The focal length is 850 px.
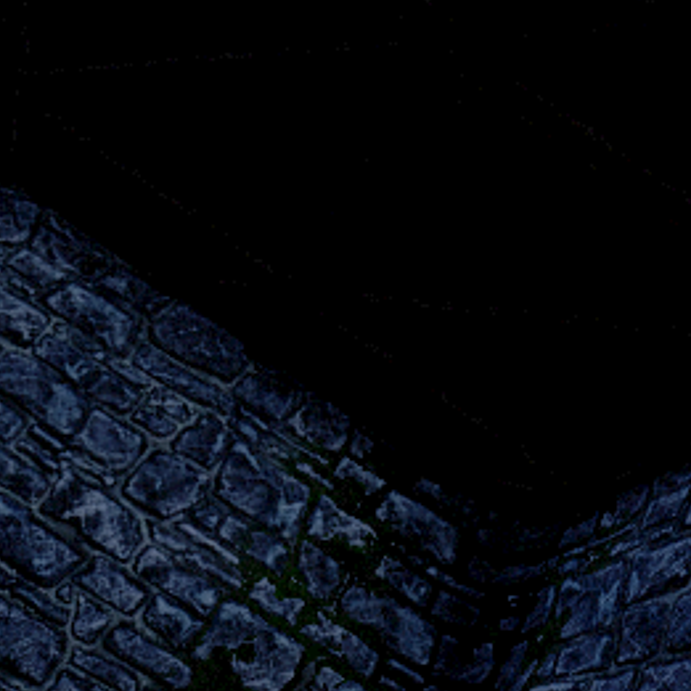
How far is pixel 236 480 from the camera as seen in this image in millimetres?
7564

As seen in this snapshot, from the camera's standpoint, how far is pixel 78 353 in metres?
7.47

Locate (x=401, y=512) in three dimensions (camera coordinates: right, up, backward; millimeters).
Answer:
(492, -1462, -8029)

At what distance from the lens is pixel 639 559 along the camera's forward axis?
6.16m

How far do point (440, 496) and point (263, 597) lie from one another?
1961 mm

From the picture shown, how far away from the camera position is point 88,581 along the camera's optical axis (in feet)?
22.3

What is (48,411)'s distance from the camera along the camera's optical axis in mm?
7186

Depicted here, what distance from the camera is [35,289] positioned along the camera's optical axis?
756 centimetres

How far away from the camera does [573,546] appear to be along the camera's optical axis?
7198 mm

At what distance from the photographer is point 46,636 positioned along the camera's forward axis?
655 cm

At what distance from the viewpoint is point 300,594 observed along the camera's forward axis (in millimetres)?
7382

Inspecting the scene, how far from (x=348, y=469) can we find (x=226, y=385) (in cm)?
136

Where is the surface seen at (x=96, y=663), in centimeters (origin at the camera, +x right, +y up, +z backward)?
(-186, -230, -661)

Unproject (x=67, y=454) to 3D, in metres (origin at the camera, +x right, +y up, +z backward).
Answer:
(-2.30, -0.85, -7.11)

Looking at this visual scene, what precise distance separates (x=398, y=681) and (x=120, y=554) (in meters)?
2.49
